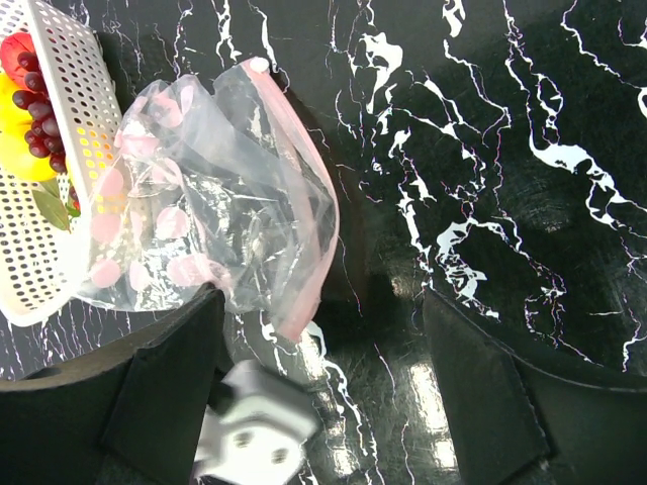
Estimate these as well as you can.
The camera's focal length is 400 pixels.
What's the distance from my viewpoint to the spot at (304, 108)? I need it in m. 0.323
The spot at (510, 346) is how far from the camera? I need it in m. 0.092
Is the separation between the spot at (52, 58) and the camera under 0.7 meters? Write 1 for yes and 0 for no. 1
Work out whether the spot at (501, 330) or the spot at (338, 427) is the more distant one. spot at (338, 427)
